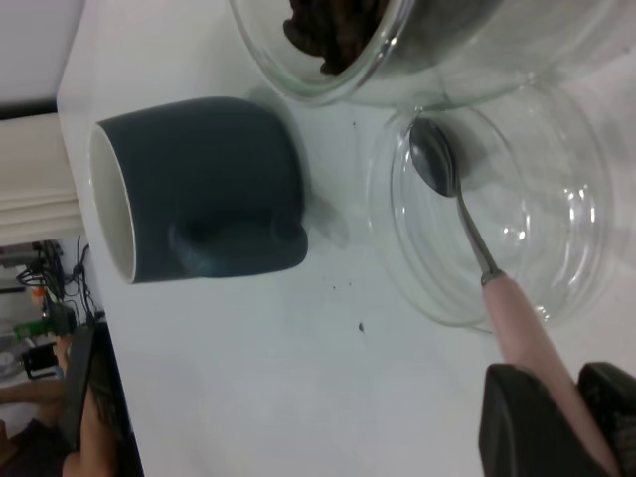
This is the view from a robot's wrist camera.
In three-dimensional space, how far apart are pixel column 433, row 157 and pixel column 265, row 62? No need to be exact.
=> 81 mm.
From the camera's point of view, how much farther is pixel column 433, row 157 than pixel column 322, row 47? No need to be exact.
=> 64 mm.
Would pixel column 182, row 52 be farther from the viewpoint than pixel column 271, row 182? Yes or no?
=> Yes.
